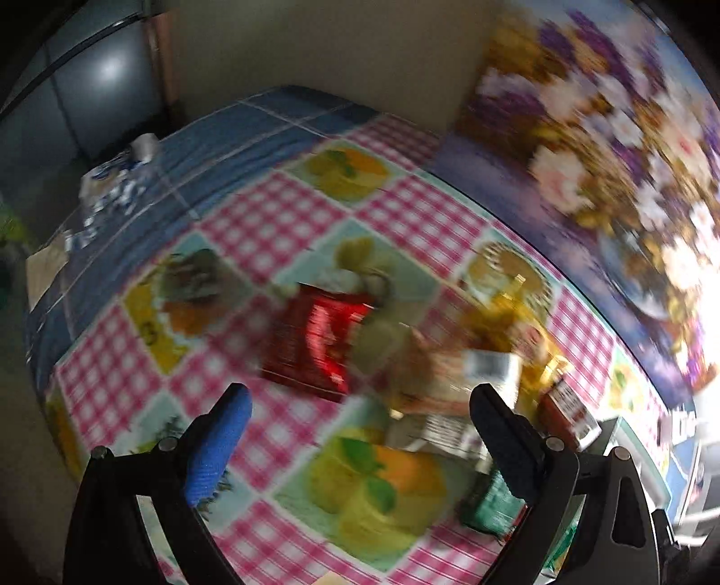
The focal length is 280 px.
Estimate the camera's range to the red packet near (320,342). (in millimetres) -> The depth is 186 millimetres.
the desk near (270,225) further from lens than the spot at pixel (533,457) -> Yep
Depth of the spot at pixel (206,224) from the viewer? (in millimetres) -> Estimated at 264 millimetres.
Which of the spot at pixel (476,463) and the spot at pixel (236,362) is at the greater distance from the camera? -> That's the spot at pixel (236,362).
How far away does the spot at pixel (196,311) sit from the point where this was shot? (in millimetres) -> Maybe 221 millimetres.
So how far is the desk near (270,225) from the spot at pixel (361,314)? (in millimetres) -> It's about 148 millimetres.
